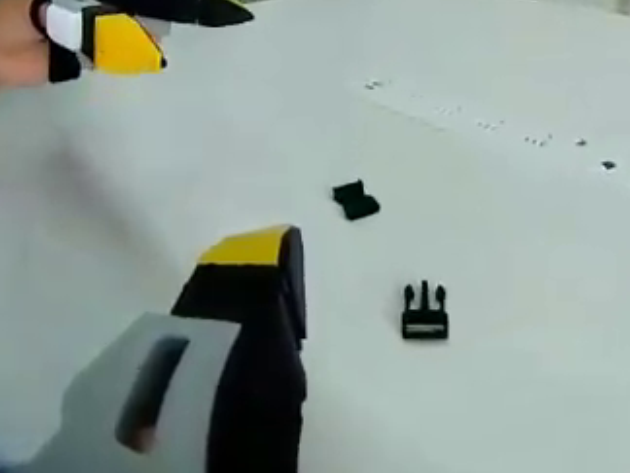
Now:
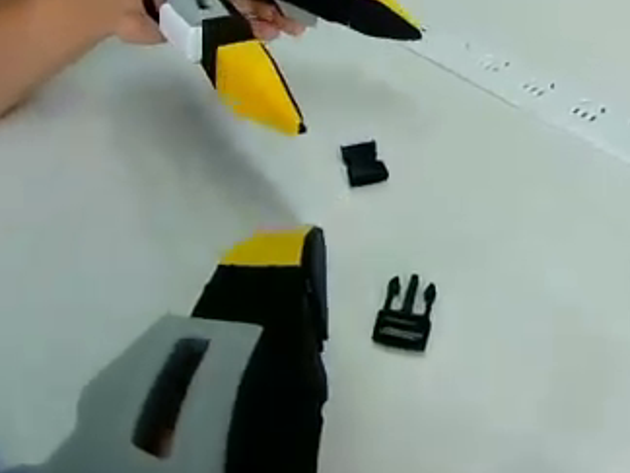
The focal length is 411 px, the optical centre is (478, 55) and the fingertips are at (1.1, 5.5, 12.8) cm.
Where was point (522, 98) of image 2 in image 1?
[477, 133]
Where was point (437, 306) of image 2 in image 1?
[448, 302]
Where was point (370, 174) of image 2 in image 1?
[363, 208]
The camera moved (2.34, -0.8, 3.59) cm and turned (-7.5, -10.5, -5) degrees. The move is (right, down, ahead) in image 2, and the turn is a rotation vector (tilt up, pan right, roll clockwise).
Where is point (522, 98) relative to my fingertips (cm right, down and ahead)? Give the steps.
Match in image 1: (477, 133)
Lens distortion: small
Without the rotation = (477, 133) rotated by (7.5, 10.5, 5) degrees = (548, 82)
Disparity in x = 548 - 522 = 26 px
Pixels from centre = 548 - 478 = 70 px
Depth = (focal length * move right - pixels from centre * move ahead) / disparity = (411 * 2.34 - 70 * 3.59) / 26 = (961.74 - 251.3) / 26 = 710.44 / 26 = 27.3 cm
Right of the camera = (x - centre x) * depth / focal length = (522 - 478) * 27.3 / 411 = 2.9 cm
Down from the camera = (y - centre y) * depth / focal length = (98 - 55) * 27.3 / 411 = 2.9 cm
Offset = (right, down, depth) - fingertips = (2.9, 2.9, 27.3) - (1.1, 5.5, 12.8) = (1.8, -2.6, 14.5) cm
Between the fingers? no
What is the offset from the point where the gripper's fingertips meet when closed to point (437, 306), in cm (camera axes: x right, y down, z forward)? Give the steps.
Match in image 1: (448, 302)
Lens distortion: large, but it mostly cancels out here
Without the rotation = (448, 302) rotated by (7.5, 10.5, 5) degrees = (505, 233)
Disparity in y = 233 - 306 = -73 px
Pixels from centre = 233 - 55 = 178 px
Depth = (focal length * move down - pixels from centre * move ahead) / disparity = (411 * (-0.8) - 178 * 3.59) / (-73) = (-328.8 - 639.02) / (-73) = -967.82 / (-73) = 13.3 cm
Right of the camera ≈ -1.6 cm
Down from the camera ≈ 9.4 cm
Offset = (right, down, depth) - fingertips = (-1.6, 9.4, 13.3) - (1.1, 5.5, 12.8) = (-2.7, 3.9, 0.5) cm
Between the fingers? no
